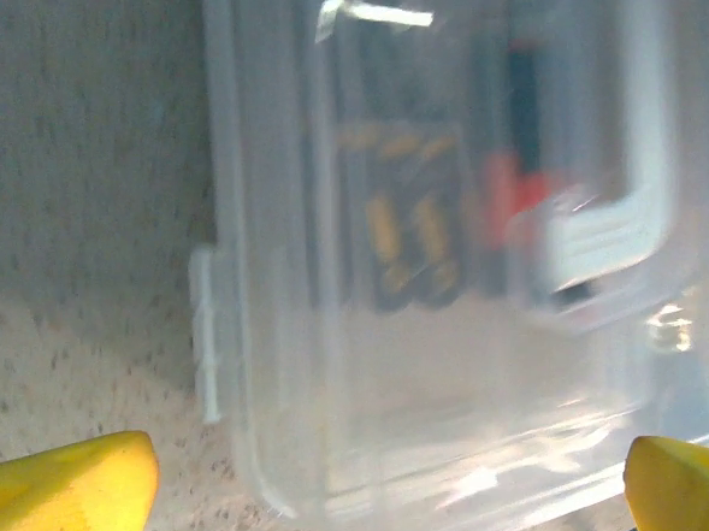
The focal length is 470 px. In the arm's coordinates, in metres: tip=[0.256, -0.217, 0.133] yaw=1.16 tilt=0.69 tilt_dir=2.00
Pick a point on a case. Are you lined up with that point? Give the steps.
Case: at (456, 294)
Where the gripper would land if lowered vertically: (252, 373)
Error right in the image ~ 0.108 m
Error up in the image ~ 0.034 m
Image right, in the arm's axes = (cos(yaw), sin(yaw)) = (cos(1.16), sin(1.16)) = (0.399, 0.917)
Image up, in the arm's axes = (-sin(yaw), cos(yaw)) = (-0.917, 0.399)
Move = error right * image right + error up * image up = 0.108 * (0.399, 0.917) + 0.034 * (-0.917, 0.399) = (0.012, 0.113) m
Goal = tip + move = (0.256, -0.217) + (0.012, 0.113) = (0.268, -0.104) m
Distance to move = sqrt(0.012**2 + 0.113**2) = 0.114 m
Lined up (within 0.02 m)? 0.114 >= 0.02, so no
